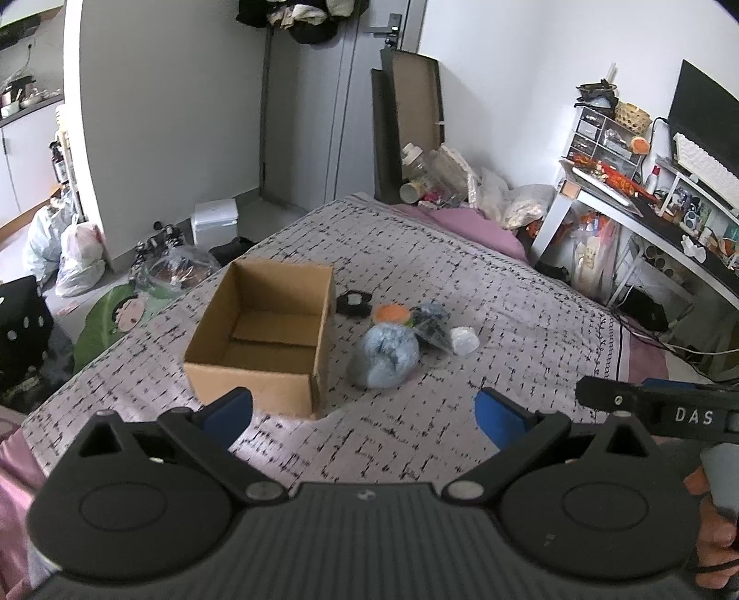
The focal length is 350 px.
The camera is separated from the floor seen at (85, 305) by 102.8 centimeters.
The depth of the small white ball seen at (464, 340) is 49.5 centimeters.
Measured from the camera, the spot at (521, 358) is 50.5 centimeters away.
The distance between the lens and the cluttered desk seen at (644, 206) is 66.0 centimeters.
Looking at the patterned bedspread seen at (508, 300) and the spot at (426, 306), the one further back is the patterned bedspread seen at (508, 300).
The range from the camera to the spot at (471, 384) is 46.2 centimeters.
The image puts the spot at (205, 292) at a depth of 54.2 centimeters.
Of the spot at (193, 192) and the spot at (190, 249), nearest the camera position is the spot at (190, 249).
